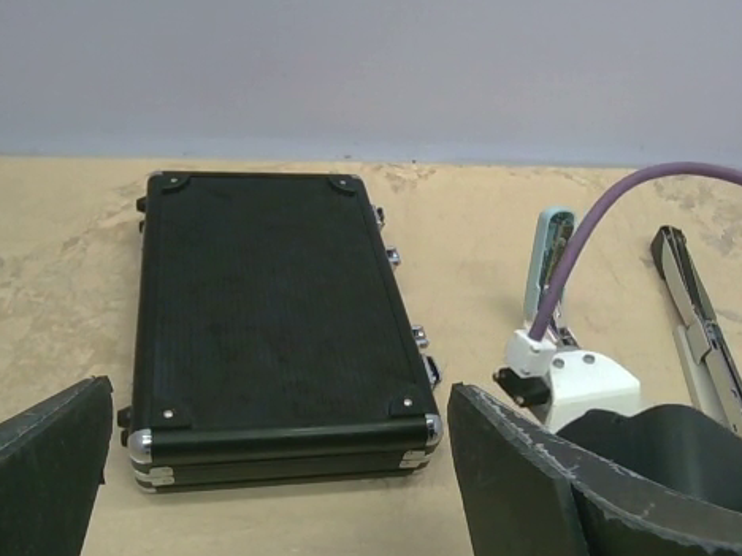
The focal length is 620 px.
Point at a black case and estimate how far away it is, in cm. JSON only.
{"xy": [281, 368], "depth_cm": 42.7}
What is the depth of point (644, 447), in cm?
18.4
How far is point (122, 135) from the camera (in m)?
0.70
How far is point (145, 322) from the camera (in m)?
0.44
